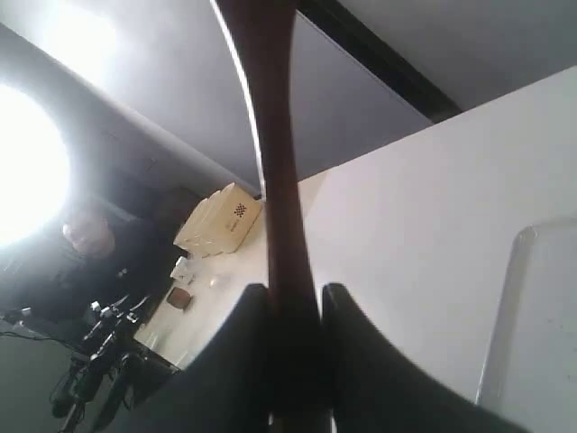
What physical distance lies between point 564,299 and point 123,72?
1998 millimetres

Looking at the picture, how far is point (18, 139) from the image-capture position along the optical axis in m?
2.328

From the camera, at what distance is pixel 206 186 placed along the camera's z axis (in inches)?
110.48

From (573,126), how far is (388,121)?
35.77 inches

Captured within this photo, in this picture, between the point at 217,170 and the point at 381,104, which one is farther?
the point at 217,170

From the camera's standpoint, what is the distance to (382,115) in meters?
1.504

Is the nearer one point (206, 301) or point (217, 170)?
point (206, 301)

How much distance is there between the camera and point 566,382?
0.427 meters

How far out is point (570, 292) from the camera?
1.572ft

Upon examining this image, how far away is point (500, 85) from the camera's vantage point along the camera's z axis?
1.241 m

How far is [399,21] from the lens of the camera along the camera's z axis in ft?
3.949

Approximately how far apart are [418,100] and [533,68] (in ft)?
1.038

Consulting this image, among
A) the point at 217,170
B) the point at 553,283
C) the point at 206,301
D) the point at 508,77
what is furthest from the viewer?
the point at 217,170

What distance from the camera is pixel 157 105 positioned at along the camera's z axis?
7.089 ft

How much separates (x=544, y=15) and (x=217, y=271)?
1.272m

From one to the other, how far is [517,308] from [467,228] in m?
0.176

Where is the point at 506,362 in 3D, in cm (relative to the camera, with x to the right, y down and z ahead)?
(23.9, 18.1, 49.1)

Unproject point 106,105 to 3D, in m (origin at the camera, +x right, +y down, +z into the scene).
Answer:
(-0.972, -0.494, 2.407)

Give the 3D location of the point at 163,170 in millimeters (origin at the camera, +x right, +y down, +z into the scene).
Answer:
(-798, -173, 2868)

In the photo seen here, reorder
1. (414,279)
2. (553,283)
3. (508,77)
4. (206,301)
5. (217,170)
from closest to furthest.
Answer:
(553,283), (414,279), (508,77), (206,301), (217,170)

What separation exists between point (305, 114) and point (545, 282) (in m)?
1.274

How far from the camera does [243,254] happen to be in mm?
1522

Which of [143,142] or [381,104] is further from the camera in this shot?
[143,142]
